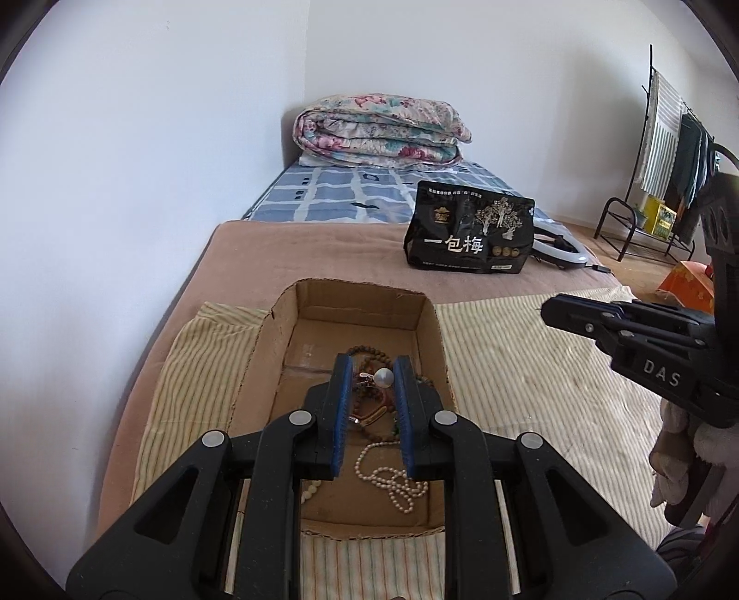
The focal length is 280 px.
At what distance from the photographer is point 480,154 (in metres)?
1.545

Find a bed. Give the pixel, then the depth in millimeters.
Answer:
(259, 259), 479 millimeters

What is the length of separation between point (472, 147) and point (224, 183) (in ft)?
4.933

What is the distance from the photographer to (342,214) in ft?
2.238

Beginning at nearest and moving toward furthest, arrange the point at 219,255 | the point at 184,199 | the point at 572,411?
the point at 572,411 → the point at 184,199 → the point at 219,255

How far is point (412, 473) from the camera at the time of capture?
0.220 ft

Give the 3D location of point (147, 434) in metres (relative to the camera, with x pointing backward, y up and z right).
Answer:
(-0.203, -0.152, -0.237)

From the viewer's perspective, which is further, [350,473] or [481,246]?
[481,246]

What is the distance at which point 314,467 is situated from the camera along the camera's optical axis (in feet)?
0.215

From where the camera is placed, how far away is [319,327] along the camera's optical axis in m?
0.350

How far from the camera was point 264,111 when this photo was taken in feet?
2.383

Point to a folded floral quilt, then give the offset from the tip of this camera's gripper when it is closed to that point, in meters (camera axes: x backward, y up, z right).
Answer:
(384,132), offset (-0.905, 0.685, 0.055)

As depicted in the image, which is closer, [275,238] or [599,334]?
[599,334]

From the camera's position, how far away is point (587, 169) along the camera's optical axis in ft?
5.105

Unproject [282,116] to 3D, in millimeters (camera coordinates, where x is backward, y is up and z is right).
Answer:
(-946, 702, -350)

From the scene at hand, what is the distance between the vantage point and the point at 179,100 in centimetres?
30.4

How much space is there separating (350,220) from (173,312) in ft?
1.428

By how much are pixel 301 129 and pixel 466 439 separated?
1.159 meters

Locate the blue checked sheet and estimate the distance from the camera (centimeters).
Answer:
[333,199], 78.2 centimeters

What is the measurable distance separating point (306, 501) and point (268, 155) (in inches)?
37.82
